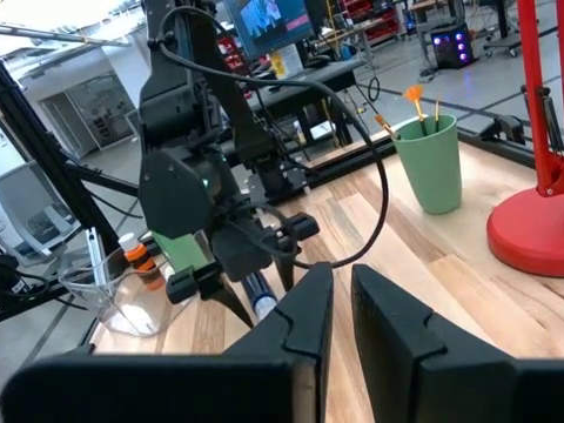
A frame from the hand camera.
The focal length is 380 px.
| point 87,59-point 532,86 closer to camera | point 532,86 |
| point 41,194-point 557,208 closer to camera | point 557,208 |
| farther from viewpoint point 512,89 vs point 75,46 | point 75,46 |
